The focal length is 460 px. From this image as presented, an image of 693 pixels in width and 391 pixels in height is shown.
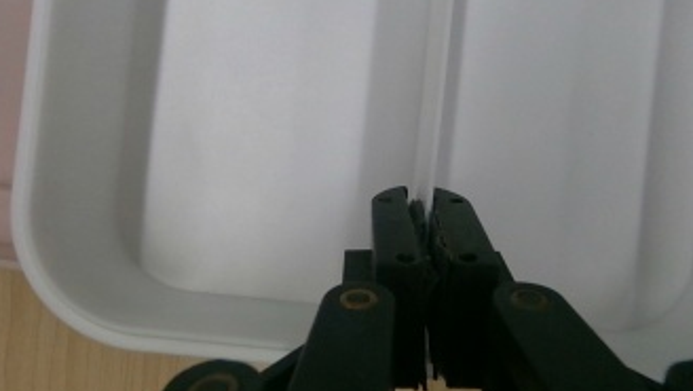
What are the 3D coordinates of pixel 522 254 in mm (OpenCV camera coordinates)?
(74, 25, 188)

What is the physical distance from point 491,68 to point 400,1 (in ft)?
0.156

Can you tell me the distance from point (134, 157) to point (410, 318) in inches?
6.01

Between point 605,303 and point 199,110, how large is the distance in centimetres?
18.9

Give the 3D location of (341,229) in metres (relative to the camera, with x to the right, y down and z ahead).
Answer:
(-0.002, 0.014, 0.191)

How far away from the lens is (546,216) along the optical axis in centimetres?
18.8

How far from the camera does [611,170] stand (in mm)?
187

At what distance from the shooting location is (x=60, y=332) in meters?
0.267

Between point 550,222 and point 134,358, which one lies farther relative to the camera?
point 134,358

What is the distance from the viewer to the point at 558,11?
18.9 cm

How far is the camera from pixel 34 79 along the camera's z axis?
5.36 inches

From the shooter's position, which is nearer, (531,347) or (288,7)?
(531,347)

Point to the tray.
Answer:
[58,265]

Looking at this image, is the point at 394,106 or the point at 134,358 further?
the point at 134,358

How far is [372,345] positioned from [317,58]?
0.503 ft

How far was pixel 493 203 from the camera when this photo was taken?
189mm

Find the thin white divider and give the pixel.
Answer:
(440, 83)

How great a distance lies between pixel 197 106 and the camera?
0.196 metres

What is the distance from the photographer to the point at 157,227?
0.640 ft
